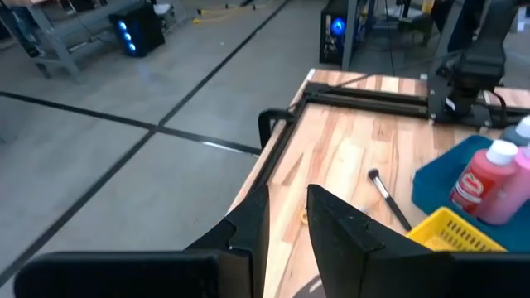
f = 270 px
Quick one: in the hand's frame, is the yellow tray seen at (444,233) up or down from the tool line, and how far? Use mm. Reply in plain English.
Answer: Move 215 millimetres down.
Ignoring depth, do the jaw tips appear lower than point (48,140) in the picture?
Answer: Yes.
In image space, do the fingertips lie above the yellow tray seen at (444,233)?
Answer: Yes.
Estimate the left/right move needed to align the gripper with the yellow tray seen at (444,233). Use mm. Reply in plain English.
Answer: I'd say 276 millimetres right.
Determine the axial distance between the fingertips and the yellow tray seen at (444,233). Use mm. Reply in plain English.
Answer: 263 millimetres forward.
